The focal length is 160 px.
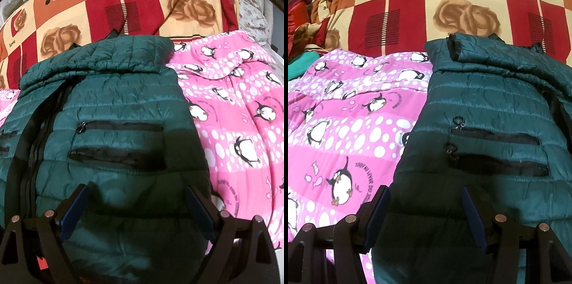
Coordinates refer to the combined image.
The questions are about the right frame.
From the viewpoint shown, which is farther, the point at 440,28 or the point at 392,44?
the point at 392,44

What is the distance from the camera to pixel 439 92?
0.21m

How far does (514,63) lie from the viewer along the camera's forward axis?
217mm

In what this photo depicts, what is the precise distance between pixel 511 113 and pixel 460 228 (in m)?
0.16

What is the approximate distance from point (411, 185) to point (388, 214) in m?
0.03

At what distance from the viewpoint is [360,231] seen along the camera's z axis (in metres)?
0.06

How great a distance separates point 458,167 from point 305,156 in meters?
0.23

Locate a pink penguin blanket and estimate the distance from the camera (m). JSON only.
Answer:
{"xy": [330, 135], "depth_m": 0.206}

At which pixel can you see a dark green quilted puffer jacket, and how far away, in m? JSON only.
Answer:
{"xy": [497, 109], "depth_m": 0.190}

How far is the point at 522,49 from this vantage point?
27.9 cm

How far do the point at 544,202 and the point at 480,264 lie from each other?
0.258 feet

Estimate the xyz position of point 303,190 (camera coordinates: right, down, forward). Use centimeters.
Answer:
(-17.5, 6.5, 15.6)

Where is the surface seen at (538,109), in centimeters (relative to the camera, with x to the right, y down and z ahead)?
(16.5, -5.1, 19.3)

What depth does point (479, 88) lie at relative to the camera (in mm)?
218

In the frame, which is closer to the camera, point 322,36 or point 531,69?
point 531,69

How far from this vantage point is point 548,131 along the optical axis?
0.16 metres

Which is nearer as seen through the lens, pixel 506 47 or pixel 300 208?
pixel 300 208

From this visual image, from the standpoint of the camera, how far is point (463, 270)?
84 millimetres

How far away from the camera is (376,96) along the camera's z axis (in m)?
0.26
